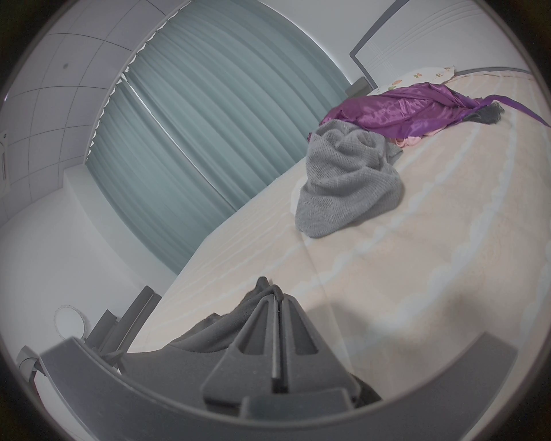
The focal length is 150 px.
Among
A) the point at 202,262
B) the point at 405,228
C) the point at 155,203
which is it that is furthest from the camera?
the point at 155,203

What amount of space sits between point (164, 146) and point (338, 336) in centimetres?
182.2

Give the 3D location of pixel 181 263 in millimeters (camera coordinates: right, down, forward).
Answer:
(-1354, 622, 1887)

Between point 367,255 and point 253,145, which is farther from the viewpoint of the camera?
point 253,145

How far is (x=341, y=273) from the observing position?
13.9 centimetres

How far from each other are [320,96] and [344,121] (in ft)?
4.011

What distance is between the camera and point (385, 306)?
0.086 meters

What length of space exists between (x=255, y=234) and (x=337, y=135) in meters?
0.310

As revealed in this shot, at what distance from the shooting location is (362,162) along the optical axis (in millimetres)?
166

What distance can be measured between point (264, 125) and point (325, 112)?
1.783 feet

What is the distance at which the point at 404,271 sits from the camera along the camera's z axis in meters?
0.093

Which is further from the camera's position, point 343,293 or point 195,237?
point 195,237

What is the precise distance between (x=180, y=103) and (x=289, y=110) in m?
1.025

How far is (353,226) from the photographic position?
6.90 inches

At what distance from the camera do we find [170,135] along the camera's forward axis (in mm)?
1156

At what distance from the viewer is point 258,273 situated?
246mm

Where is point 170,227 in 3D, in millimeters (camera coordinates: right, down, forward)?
(-1299, 90, 1619)

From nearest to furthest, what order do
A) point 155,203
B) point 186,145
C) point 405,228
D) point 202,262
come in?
1. point 405,228
2. point 202,262
3. point 186,145
4. point 155,203

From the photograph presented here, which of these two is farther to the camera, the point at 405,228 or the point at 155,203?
the point at 155,203

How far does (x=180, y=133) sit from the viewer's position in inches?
45.26

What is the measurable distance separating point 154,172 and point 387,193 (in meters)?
1.944

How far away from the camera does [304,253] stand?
20.6 cm

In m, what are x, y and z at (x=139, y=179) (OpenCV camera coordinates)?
(-1.600, -0.489, 1.346)
